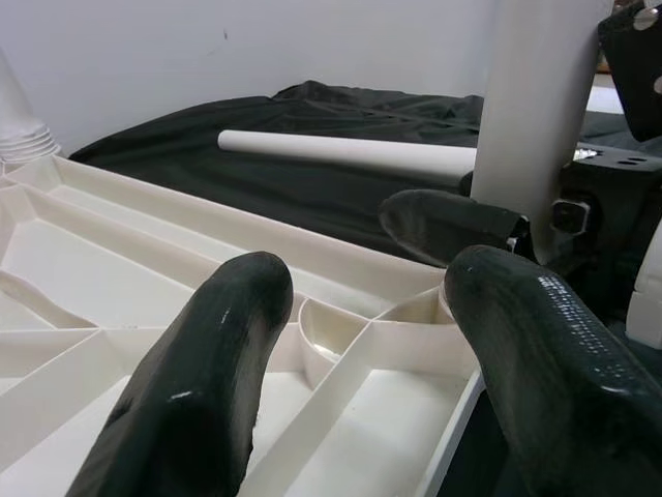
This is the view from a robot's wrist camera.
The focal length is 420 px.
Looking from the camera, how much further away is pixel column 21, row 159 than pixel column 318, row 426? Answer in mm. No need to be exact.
216
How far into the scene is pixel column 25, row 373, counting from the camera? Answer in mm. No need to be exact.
193
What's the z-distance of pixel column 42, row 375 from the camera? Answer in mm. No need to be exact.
171
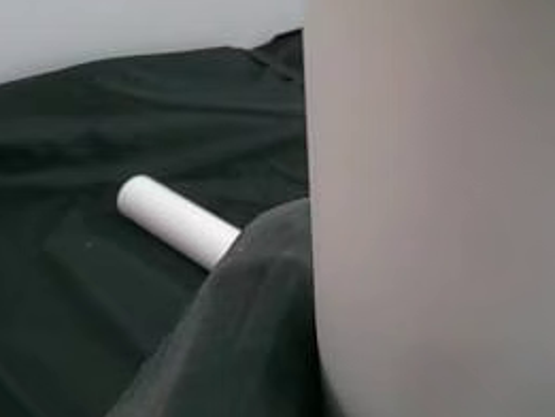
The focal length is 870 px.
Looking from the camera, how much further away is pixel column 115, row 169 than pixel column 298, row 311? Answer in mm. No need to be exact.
457
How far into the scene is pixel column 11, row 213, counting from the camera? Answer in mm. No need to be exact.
485
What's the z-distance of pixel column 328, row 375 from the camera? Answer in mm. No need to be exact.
65
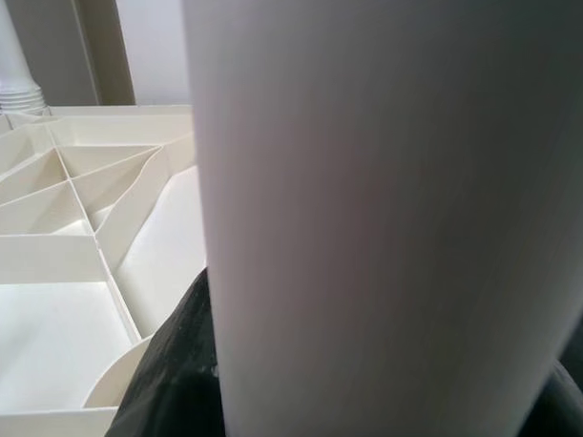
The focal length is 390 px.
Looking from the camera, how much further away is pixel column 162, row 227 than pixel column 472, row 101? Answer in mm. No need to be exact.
235
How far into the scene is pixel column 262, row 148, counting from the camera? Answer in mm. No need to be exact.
49
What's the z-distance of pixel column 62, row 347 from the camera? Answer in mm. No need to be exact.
178
